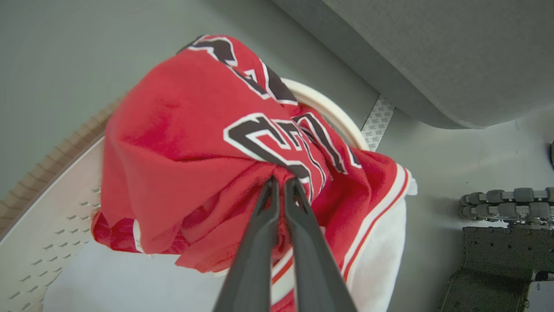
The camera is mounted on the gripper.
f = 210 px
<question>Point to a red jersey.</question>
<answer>(181, 130)</answer>
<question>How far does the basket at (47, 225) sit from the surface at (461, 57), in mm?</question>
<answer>401</answer>
